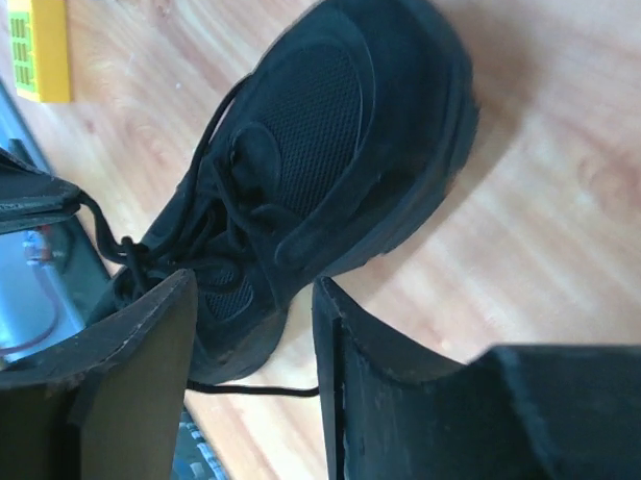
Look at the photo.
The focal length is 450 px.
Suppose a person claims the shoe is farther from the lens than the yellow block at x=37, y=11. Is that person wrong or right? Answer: wrong
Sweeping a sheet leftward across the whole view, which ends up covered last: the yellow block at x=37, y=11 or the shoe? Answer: the yellow block
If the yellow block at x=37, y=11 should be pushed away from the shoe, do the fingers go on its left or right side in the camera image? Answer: right
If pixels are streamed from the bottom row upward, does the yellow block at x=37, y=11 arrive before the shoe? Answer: no
